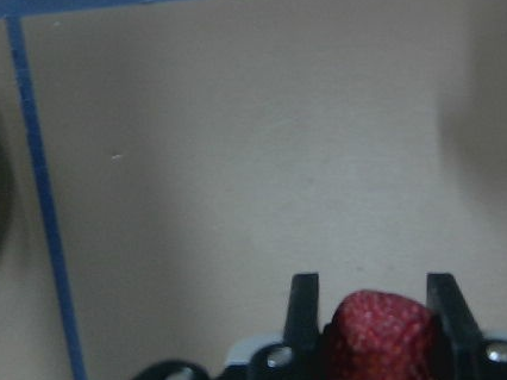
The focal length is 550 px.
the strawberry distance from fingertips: 2.7 centimetres
